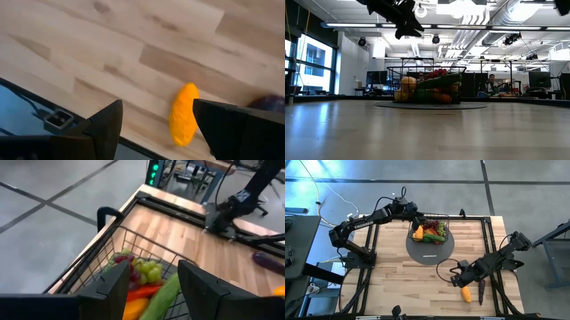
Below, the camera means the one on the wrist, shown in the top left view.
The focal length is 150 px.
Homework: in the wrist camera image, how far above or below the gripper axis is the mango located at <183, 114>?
Down 0.08m
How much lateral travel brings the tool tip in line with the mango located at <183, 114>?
Right 0.05m
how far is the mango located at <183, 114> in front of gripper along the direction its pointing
About 0.10m
